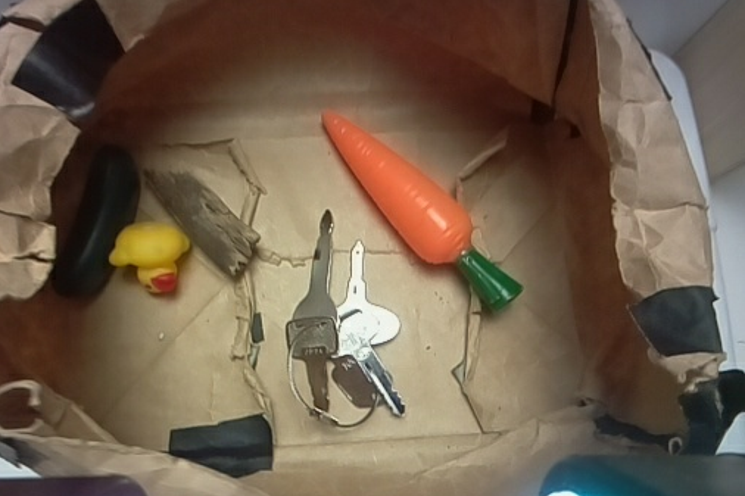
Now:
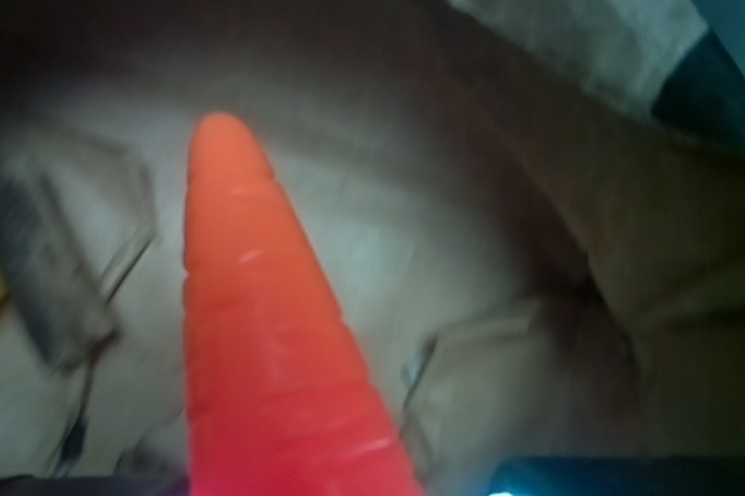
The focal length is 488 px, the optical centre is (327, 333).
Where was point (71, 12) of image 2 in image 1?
[176, 79]
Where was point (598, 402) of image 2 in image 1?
[582, 178]
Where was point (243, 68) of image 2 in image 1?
[276, 74]
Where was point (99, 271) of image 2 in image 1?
[238, 214]
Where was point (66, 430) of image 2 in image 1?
[250, 319]
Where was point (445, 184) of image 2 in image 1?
[418, 92]
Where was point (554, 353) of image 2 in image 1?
[539, 164]
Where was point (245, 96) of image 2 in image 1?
[282, 91]
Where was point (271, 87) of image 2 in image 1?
[294, 78]
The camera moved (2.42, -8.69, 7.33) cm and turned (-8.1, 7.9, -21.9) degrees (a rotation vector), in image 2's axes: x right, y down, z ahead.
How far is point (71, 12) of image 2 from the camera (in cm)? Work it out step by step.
Same point in image 1: (176, 79)
Lens distortion: too large to triangulate
Depth ≈ 12.1 cm
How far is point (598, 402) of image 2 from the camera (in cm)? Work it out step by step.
Same point in image 1: (582, 178)
Lens distortion: too large to triangulate
Depth ≈ 16.7 cm
